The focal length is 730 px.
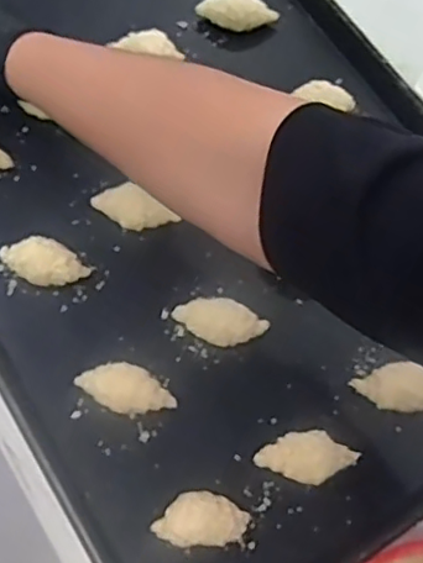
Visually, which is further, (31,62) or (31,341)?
(31,341)

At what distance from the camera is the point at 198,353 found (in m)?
0.550

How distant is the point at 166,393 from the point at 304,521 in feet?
0.424

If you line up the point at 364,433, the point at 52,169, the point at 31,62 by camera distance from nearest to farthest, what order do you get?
the point at 31,62 < the point at 364,433 < the point at 52,169

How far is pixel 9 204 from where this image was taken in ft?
1.912

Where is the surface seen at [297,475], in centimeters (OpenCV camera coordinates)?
(5.8, 13.3, 51.0)

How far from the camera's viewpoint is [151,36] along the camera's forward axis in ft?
2.026

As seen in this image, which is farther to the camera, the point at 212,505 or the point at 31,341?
the point at 31,341

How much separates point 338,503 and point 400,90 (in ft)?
1.106

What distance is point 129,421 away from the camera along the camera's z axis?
0.529 meters

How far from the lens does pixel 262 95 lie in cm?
41.6

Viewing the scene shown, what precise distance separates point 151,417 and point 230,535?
0.097 metres

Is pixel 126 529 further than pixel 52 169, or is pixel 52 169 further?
pixel 52 169

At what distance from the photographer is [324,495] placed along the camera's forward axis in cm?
52.2

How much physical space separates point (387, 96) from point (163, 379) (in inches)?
12.11

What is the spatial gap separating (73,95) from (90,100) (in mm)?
15

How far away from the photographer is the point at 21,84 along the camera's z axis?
1.666 ft

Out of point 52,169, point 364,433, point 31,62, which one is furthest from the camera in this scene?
point 52,169

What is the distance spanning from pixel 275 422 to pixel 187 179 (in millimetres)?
199

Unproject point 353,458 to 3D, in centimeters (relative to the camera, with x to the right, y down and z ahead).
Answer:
(9.7, 12.2, 51.6)

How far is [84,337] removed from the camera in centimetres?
54.6

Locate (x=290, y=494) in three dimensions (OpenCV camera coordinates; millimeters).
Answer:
(54, 149, 521)

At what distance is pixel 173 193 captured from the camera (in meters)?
0.461
